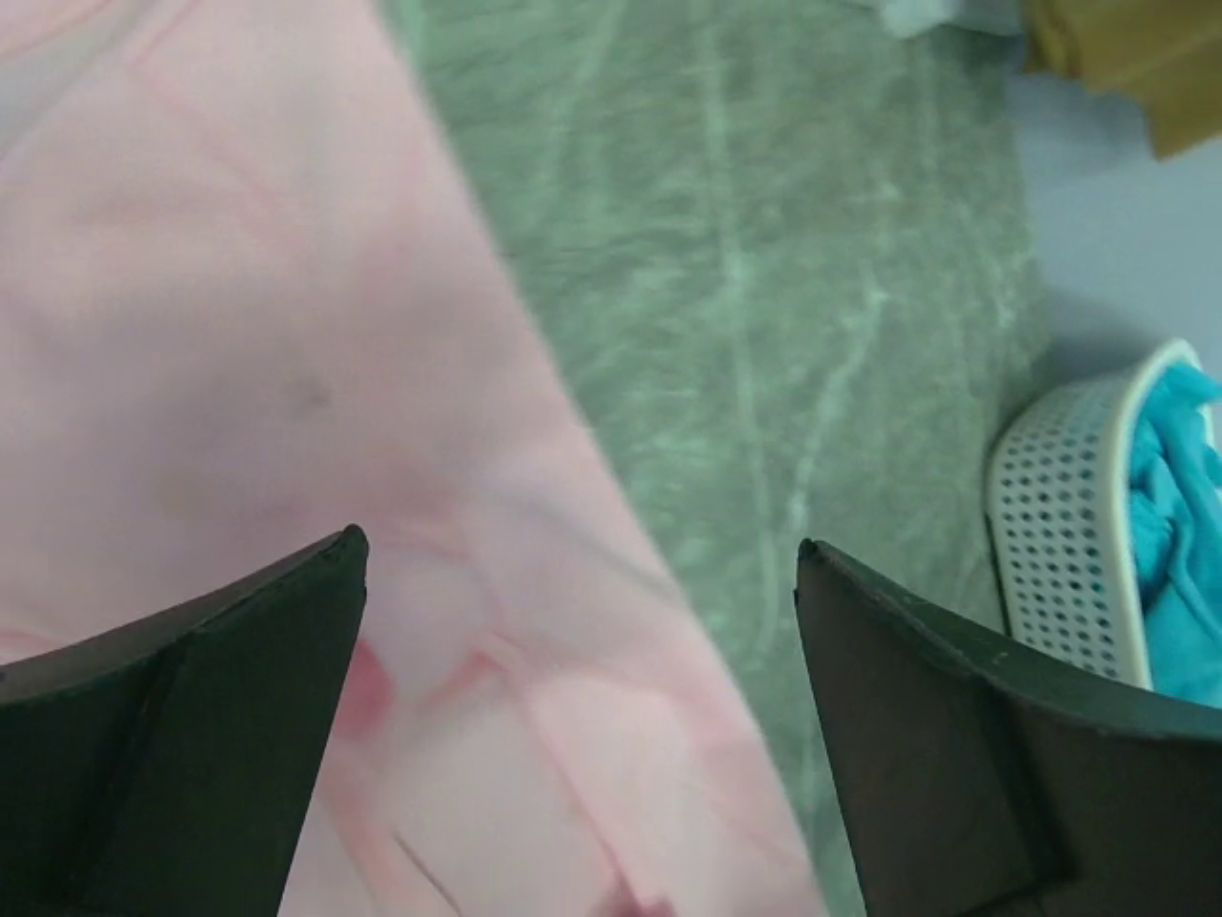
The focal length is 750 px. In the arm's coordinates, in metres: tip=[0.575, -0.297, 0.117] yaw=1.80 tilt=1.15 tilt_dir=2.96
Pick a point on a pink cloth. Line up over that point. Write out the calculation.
Pink cloth: pixel (270, 342)
Spot straight below the gripper: (371, 547)
Error right in the image ≈ -0.033 m
Error up in the image ≈ 0.057 m
Image right, in the arm's axes = (cos(yaw), sin(yaw)) = (cos(1.80), sin(1.80)) = (-0.227, 0.974)
Image up, in the arm's axes = (-sin(yaw), cos(yaw)) = (-0.974, -0.227)
Move = error right · image right + error up · image up = -0.033 · (-0.227, 0.974) + 0.057 · (-0.974, -0.227) = (-0.048, -0.045) m
New position = tip + move = (0.575, -0.297) + (-0.048, -0.045) = (0.527, -0.342) m
Length of the move = √((-0.048)² + (-0.045)²) = 0.066 m
Lined up before the move (within 0.02 m)? 0.066 ≥ 0.02, so no
